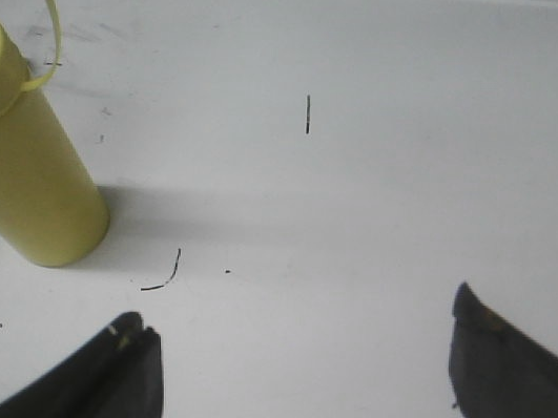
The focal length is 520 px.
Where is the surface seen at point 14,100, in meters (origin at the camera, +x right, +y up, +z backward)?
(-0.114, 0.047, -0.227)

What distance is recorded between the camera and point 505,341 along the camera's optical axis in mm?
91

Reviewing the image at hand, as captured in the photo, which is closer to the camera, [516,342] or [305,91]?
[516,342]

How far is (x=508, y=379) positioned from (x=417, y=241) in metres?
0.288

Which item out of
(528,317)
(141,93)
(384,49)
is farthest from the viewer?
(384,49)

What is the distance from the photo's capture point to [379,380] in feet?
1.056

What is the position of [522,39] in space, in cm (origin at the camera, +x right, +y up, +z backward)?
(22.0, 15.3, -46.4)

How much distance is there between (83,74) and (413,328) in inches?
12.62

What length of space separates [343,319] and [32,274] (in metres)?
0.206

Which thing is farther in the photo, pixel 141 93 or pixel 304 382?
pixel 141 93

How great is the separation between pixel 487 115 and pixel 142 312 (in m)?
0.308

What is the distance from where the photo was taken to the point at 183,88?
42.2 centimetres

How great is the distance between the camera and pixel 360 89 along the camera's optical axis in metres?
0.431

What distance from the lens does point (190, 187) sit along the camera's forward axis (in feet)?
1.248

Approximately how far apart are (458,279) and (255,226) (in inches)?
5.73

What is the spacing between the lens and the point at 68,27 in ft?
1.464

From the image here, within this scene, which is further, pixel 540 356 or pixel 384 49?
pixel 384 49

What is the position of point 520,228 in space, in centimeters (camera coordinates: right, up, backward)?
(17.6, -1.4, -37.5)

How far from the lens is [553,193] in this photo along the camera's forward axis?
0.390m

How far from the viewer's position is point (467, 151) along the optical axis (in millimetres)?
405

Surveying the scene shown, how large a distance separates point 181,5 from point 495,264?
0.341 m

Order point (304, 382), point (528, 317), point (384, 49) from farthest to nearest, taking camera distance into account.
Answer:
point (384, 49)
point (528, 317)
point (304, 382)

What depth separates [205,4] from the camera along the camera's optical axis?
467 millimetres
